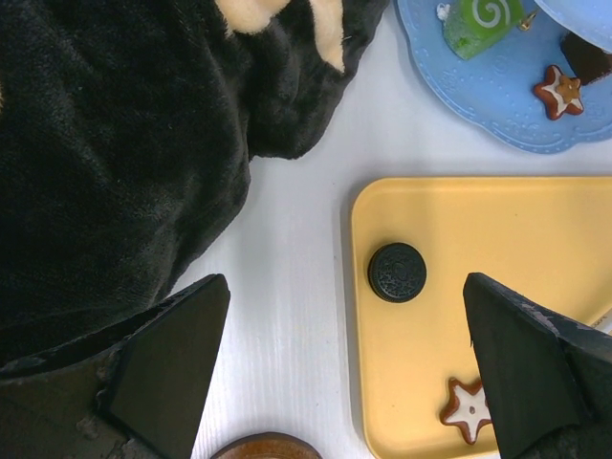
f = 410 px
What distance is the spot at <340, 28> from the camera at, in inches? 10.4 inches.
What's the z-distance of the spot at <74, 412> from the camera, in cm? 6.7 centimetres.
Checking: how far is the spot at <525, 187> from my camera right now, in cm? 34.7 centimetres.
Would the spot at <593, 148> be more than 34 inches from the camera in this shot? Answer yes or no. No.
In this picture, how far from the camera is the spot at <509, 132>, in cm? 34.2 centimetres.
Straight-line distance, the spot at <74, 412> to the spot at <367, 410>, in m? 0.277 metres.
